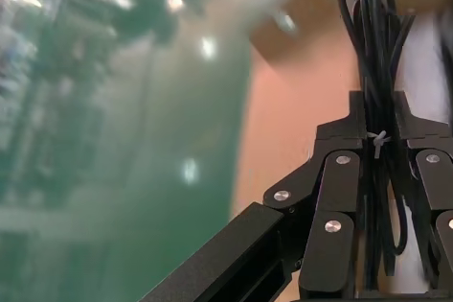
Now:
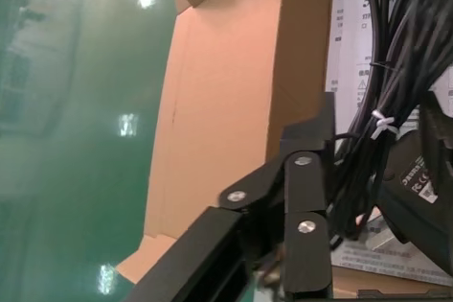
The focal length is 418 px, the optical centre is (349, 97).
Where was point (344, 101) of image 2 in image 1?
hidden
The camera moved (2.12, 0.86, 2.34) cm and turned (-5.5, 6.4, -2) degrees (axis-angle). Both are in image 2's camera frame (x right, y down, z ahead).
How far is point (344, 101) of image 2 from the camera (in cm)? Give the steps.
In image 1: hidden, so can't triangulate
Depth by eye ≈ 31.0 cm
